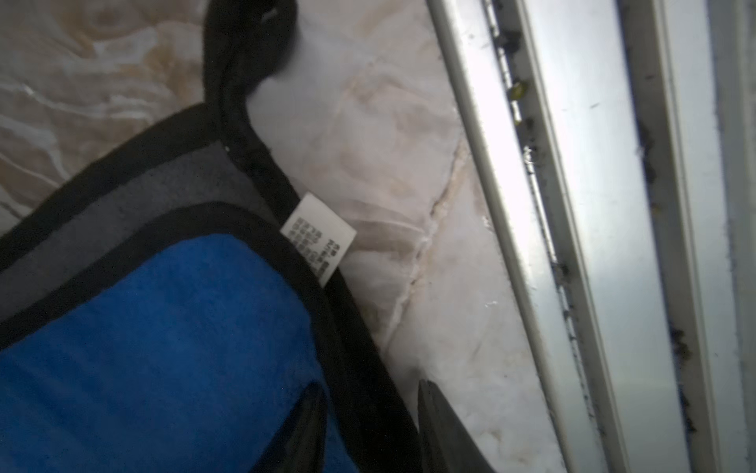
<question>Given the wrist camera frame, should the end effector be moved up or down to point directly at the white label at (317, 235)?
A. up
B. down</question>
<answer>A.</answer>
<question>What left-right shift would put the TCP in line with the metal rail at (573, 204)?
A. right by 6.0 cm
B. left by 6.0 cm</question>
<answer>A.</answer>
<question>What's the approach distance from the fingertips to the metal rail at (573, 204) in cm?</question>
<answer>1.4 cm.</answer>
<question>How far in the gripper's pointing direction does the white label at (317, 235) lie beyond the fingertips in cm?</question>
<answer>1.8 cm.</answer>
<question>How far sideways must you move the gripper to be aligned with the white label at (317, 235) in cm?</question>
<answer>Left by 1.9 cm.</answer>
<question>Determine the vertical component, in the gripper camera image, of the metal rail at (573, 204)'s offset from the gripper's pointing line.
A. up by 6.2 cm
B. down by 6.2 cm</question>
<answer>A.</answer>
